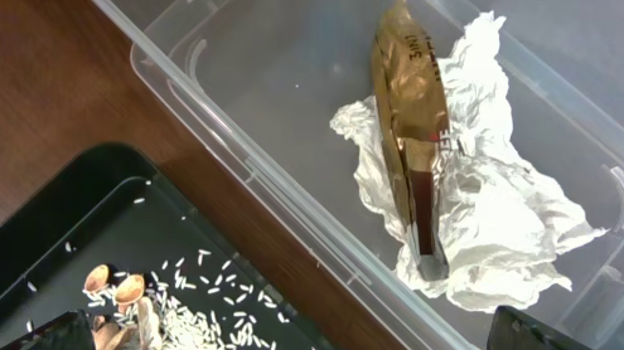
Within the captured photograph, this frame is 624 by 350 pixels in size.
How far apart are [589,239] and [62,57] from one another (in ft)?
1.148

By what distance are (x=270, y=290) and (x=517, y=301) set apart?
14.0cm

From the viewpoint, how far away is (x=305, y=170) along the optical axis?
0.255 metres

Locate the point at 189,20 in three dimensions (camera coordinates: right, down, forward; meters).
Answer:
(-0.083, -0.104, 0.274)

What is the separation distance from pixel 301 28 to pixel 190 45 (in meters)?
0.076

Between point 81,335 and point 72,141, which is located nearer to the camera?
point 81,335

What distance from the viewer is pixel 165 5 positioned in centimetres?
26.4

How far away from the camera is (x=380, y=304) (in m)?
0.237

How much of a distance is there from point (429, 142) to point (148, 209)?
167mm

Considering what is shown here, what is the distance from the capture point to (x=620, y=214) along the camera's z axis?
0.837 ft

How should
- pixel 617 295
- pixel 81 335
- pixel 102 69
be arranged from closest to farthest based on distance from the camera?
pixel 81 335 < pixel 617 295 < pixel 102 69

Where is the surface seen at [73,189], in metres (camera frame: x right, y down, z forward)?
(-0.133, 0.008, 0.221)

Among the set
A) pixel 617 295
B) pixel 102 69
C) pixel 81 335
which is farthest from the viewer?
pixel 102 69

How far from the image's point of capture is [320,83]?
0.271 m

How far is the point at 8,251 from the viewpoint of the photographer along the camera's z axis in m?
0.212

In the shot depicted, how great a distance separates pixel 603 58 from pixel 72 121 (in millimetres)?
323

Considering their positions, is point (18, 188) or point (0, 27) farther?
point (0, 27)

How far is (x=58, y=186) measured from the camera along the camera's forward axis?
0.697 feet

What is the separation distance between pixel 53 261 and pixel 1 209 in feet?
0.162

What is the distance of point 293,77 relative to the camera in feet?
0.890

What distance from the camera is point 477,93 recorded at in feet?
0.843

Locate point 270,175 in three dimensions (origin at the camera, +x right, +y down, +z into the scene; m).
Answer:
(-0.016, 0.000, 0.151)
